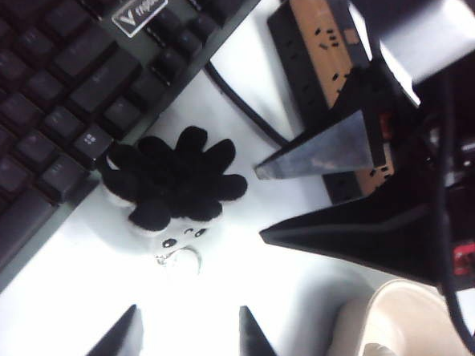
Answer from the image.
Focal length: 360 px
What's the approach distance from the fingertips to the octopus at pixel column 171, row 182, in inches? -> Around 4 in forward.
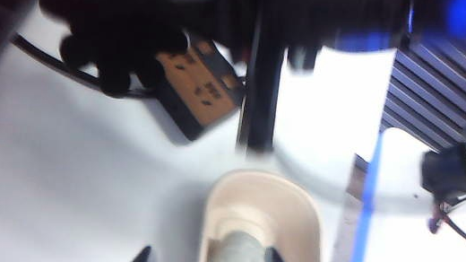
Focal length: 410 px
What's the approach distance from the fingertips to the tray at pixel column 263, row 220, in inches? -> Around 9 in forward.
